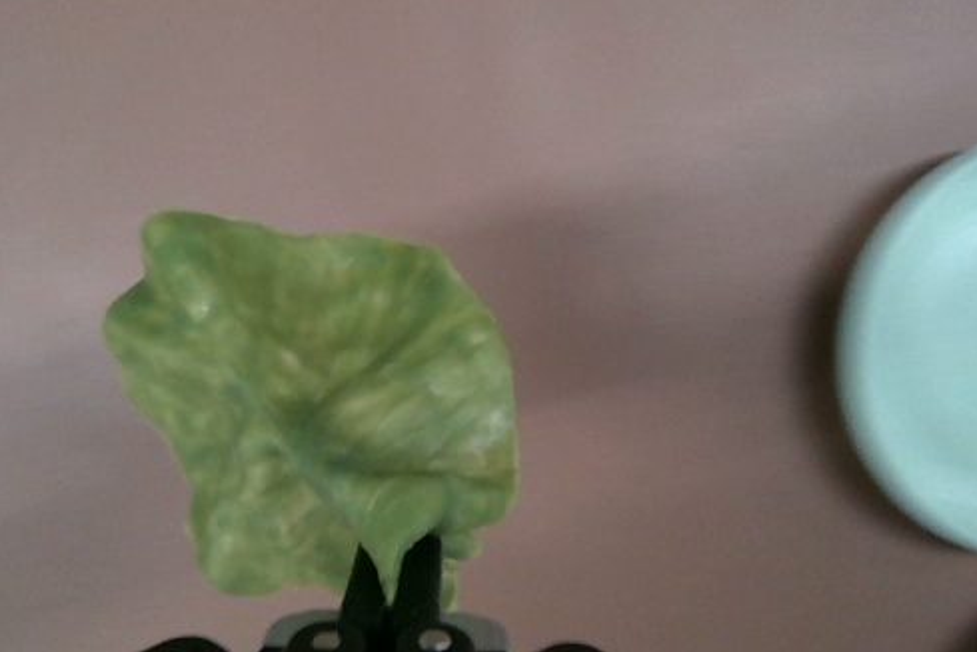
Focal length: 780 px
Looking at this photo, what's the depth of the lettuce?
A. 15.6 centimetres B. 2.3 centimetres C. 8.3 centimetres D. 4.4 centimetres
A
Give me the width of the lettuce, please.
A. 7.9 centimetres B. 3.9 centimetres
A
